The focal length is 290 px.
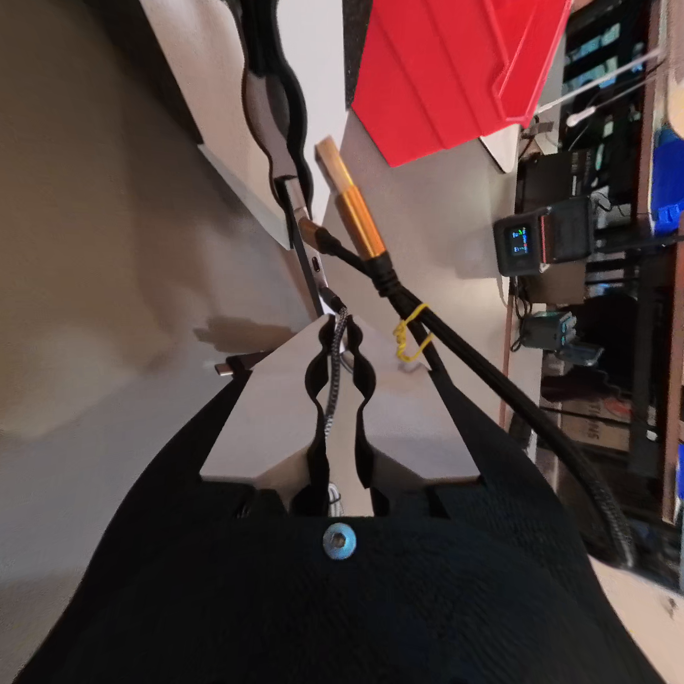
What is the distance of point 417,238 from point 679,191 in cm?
170.1

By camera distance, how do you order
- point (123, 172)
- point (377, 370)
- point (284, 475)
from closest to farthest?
point (284, 475)
point (377, 370)
point (123, 172)

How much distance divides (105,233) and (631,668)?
0.194 m

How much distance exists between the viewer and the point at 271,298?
180 millimetres

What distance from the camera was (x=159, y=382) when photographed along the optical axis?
0.143 metres

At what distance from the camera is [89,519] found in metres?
0.128

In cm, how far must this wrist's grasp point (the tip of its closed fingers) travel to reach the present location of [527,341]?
41.3

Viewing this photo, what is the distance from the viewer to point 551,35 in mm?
201

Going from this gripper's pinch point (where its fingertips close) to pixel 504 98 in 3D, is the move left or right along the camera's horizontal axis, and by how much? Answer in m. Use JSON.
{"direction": "right", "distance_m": 0.110}

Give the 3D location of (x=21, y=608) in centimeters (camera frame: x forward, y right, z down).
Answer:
(11.6, -12.9, 10.7)

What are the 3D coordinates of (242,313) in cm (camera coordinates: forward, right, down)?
(16.9, -5.9, -1.7)

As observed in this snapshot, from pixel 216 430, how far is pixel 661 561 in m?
4.328

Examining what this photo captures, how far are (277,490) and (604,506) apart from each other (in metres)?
0.076

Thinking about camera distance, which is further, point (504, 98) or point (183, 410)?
point (504, 98)

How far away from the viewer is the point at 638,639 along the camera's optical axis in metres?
2.660

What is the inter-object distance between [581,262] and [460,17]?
1.456 ft

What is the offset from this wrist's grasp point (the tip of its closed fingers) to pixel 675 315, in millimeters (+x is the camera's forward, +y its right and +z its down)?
(955, 1290, -90)

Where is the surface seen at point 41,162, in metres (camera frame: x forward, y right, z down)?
(0.114, -0.119, -0.071)

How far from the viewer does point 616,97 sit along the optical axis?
1.385 m

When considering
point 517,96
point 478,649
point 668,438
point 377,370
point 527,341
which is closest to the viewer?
point 478,649

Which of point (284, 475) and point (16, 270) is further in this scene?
point (16, 270)

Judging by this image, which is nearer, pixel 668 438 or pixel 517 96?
pixel 517 96

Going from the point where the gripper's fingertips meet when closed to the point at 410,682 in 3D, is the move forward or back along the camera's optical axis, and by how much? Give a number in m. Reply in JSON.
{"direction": "back", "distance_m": 0.116}

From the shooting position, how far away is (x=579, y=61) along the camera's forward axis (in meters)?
1.660

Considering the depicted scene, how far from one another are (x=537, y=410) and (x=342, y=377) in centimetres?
15.5

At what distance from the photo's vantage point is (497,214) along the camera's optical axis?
38.5 cm

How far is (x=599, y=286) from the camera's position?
2.107m
